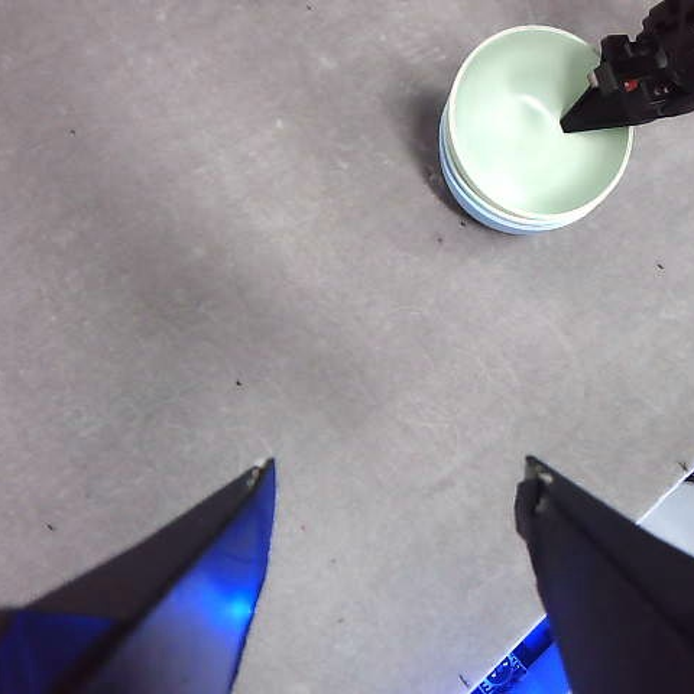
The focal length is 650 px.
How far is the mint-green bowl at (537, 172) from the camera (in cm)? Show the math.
Real span ≈ 14.7 cm
Edge pixels: (493, 37), (575, 221)
Span in the image = √((575 - 493)² + (221 - 37)²) = 201 px
Distance = focal length · real span / span in the image = 650 · 14.7 / 201 = 47.5 cm
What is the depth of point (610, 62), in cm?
44.7
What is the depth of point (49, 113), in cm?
51.3
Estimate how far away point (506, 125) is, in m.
0.52
